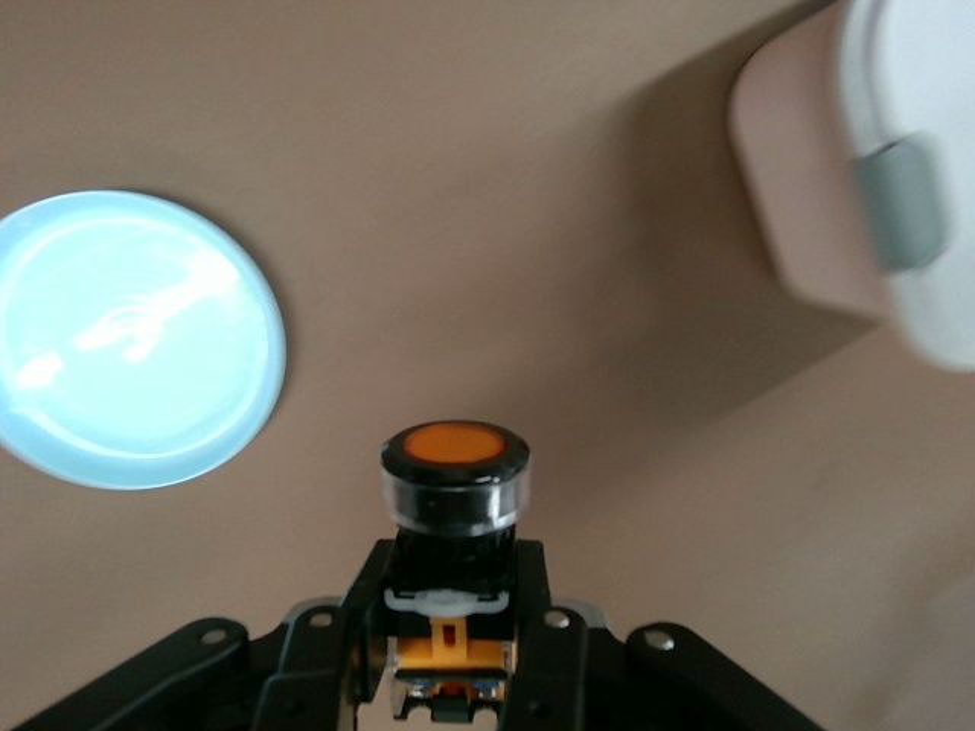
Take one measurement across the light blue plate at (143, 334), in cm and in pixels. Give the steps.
Real span ≈ 18.4 cm
Opposite edges: (142, 195), (142, 488)
Span in pixels = 488 - 195 = 293 px
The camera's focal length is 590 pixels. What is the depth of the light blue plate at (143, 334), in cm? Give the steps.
Depth = focal length * real span / span in pixels = 590 * 18.4 / 293 = 37.1 cm
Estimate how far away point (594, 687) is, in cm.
10.6
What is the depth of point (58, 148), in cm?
34.5
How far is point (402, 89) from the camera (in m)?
0.38
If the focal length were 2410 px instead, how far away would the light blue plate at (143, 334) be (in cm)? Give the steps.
Depth = focal length * real span / span in pixels = 2410 * 18.4 / 293 = 151.3 cm
